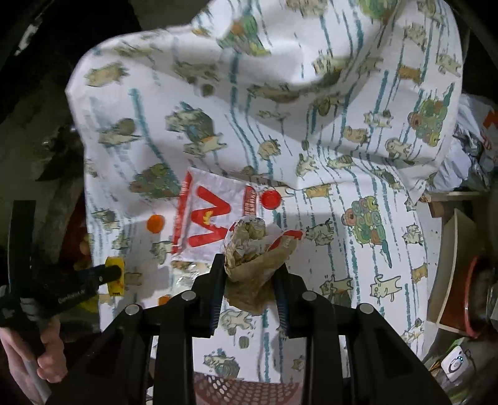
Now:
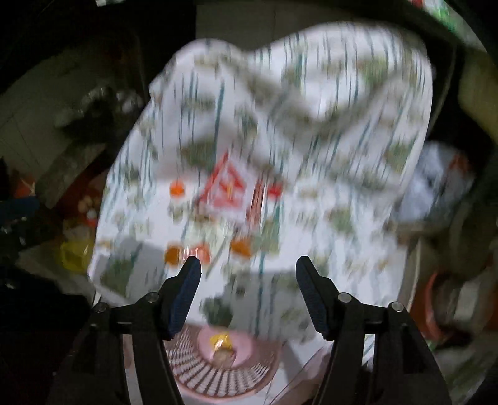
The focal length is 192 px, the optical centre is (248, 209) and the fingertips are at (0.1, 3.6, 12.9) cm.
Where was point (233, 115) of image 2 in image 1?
[167, 129]
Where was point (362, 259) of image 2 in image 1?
[394, 273]
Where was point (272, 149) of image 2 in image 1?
[248, 149]
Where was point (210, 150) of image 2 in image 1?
[166, 175]
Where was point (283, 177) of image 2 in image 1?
[276, 179]
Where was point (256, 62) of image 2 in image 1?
[166, 35]
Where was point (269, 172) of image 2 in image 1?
[256, 177]
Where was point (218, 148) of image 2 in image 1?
[175, 170]
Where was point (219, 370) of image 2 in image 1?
out of view
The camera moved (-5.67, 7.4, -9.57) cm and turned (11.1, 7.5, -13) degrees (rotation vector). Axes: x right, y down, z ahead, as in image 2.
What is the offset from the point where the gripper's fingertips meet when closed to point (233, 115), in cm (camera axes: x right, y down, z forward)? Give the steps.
In image 1: (167, 129)
Lens distortion: noticeable, but triangulation still works here
Corrected for the turn = (167, 129) rotated by (-11.1, -7.5, 13) degrees = (159, 148)
Disparity in x = 159 - 233 = -74 px
Pixels from centre = 159 - 248 = -89 px
Depth = (focal length · move right - pixels from centre · move ahead) / disparity = (192 · (-5.67) - (-89) · (-9.57)) / (-74) = (-1088.64 - 851.73) / (-74) = -1940.37 / (-74) = 26.2 cm
Right of the camera ≈ -2.3 cm
Down from the camera ≈ -14.1 cm
Offset = (right, down, depth) - fingertips = (-2.3, -14.1, 26.2) - (0.1, 3.6, 12.9) = (-2.4, -17.7, 13.3) cm
Is that point where the fingertips would close? no
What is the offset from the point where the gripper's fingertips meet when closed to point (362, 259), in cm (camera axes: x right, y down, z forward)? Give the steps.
In image 1: (394, 273)
Lens distortion: too large to triangulate
Depth by eye ≈ 28.5 cm
Right of the camera ≈ 19.9 cm
Down from the camera ≈ 8.8 cm
Offset = (right, down, depth) - fingertips = (19.9, 8.8, 28.5) - (0.1, 3.6, 12.9) = (19.8, 5.2, 15.6) cm
Is that point where the fingertips would close? no
